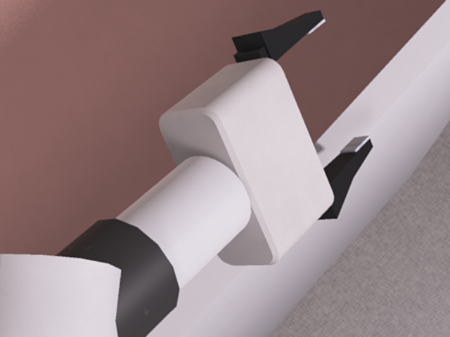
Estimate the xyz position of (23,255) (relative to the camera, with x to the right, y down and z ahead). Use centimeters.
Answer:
(-8.2, 3.6, 43.1)

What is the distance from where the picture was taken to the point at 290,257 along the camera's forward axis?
914 mm

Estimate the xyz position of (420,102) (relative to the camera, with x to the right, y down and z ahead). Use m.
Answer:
(0.159, -0.053, 0.861)

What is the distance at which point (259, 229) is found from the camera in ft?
1.79

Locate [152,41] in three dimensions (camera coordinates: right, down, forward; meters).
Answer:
(-0.070, -0.124, 1.026)

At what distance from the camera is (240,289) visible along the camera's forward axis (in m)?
0.74

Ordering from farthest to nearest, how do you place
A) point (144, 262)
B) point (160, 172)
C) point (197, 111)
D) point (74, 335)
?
point (160, 172) → point (197, 111) → point (144, 262) → point (74, 335)

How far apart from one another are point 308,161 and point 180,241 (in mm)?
109

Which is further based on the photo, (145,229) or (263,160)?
(263,160)

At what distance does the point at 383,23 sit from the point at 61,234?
14.54 inches

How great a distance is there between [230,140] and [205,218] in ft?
0.15

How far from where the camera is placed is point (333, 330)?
180.0 cm

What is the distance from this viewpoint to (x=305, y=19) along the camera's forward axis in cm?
60.8

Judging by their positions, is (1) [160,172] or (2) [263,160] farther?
(1) [160,172]

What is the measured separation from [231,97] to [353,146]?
13.2 centimetres

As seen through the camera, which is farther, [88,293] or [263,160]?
[263,160]

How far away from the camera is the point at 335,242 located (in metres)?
1.38

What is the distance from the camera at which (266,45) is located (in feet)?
1.88

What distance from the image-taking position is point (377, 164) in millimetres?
964

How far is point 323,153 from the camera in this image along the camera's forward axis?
67.3 centimetres

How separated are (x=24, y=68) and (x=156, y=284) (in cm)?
58.7

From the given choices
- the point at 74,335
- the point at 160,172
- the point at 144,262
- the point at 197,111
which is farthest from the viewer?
the point at 160,172
